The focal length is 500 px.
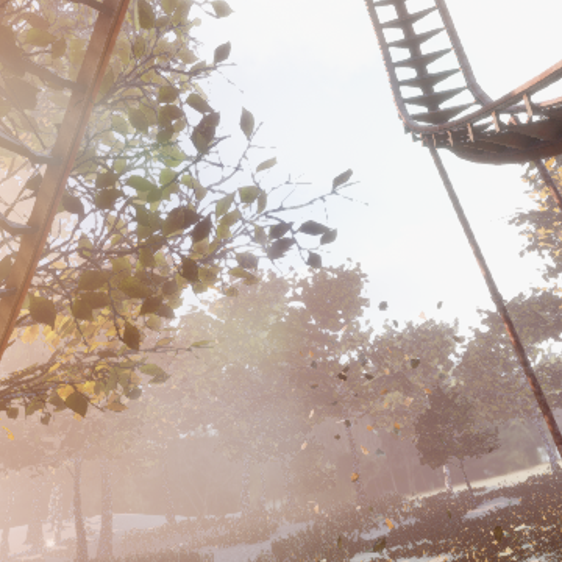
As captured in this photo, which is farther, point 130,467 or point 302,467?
point 130,467

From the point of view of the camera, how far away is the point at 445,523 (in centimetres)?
3951

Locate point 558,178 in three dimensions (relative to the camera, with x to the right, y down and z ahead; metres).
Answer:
(32.40, -12.39, 58.34)

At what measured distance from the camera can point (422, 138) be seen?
39.1 ft

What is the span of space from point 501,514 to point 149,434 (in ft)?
172

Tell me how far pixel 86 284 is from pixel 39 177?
254cm

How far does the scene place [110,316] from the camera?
14912mm

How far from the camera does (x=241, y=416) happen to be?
256 ft

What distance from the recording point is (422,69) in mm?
15315

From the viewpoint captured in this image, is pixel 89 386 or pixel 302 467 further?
pixel 302 467

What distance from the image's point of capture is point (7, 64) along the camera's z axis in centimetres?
517

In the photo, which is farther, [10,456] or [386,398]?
[386,398]

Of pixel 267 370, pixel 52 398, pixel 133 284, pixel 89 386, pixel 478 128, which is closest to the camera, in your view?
pixel 133 284

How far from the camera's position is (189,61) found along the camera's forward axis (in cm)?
1169

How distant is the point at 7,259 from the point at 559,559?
82.8ft

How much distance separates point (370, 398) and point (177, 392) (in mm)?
22185

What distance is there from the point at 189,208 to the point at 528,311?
63.5 meters

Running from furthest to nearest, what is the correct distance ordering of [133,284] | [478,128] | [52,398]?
[52,398] > [478,128] > [133,284]

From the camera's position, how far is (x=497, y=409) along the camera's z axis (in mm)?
62198

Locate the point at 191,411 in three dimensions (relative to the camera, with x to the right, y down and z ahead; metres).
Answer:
(-13.20, 18.08, 76.57)

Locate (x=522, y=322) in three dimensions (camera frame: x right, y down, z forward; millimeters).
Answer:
(28311, 4219, 61500)

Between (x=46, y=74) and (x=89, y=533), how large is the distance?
94.4 m

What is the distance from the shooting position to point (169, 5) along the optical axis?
10641mm
